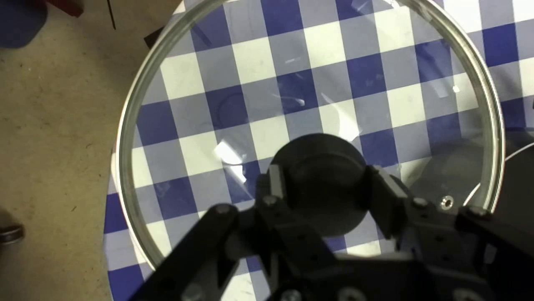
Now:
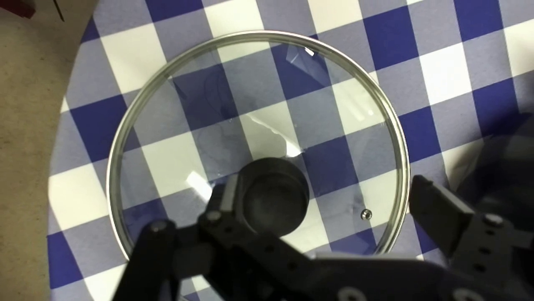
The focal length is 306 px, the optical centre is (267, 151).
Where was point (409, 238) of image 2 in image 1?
[369, 225]
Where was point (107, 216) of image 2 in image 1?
[149, 185]
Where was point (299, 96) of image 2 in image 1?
[294, 112]
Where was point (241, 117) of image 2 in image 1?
[251, 123]
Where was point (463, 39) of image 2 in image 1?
[421, 80]
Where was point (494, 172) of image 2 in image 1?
[430, 180]
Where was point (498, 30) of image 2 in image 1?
[448, 76]
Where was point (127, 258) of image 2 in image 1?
[161, 216]
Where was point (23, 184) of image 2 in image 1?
[57, 161]
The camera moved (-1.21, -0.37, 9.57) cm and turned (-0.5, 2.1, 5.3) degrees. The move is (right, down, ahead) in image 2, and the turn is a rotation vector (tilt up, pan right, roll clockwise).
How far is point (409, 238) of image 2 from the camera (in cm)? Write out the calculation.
In image 1: (369, 225)
Lens distortion: small
Corrected for the turn = (369, 225) rotated by (0.5, -2.1, -5.3) degrees = (363, 212)
Disparity in x = 363 - 409 = -46 px
Pixels from centre = 363 - 267 = 96 px
Depth = (focal length * move right - pixels from centre * move ahead) / disparity = (306 * (-1.21) - 96 * 9.57) / (-46) = (-370.26 - 918.72) / (-46) = -1288.98 / (-46) = 28.0 cm
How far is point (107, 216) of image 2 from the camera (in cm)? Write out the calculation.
In image 1: (149, 185)
Lens distortion: small
Corrected for the turn = (149, 185) rotated by (0.5, -2.1, -5.3) degrees = (140, 194)
Disparity in x = 140 - 107 = 33 px
Pixels from centre = 140 - 267 = -127 px
Depth = (focal length * move right - pixels from centre * move ahead) / disparity = (306 * (-1.21) - (-127) * 9.57) / 33 = (-370.26 - (-1215.39)) / 33 = 845.13 / 33 = 25.6 cm
